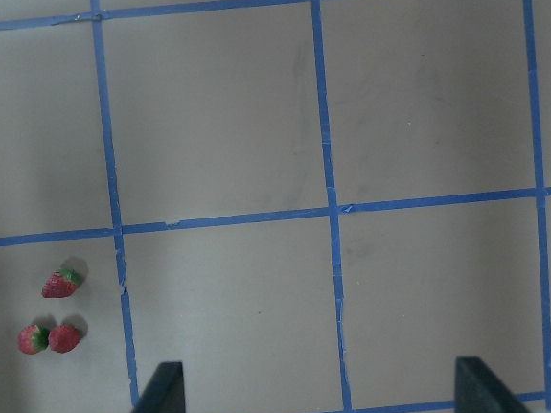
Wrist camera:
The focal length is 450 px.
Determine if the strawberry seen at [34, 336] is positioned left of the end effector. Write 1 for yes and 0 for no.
1

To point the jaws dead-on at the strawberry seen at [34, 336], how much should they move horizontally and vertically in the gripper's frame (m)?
left 0.286, then down 0.113

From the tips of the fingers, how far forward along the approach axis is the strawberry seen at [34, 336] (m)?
0.308

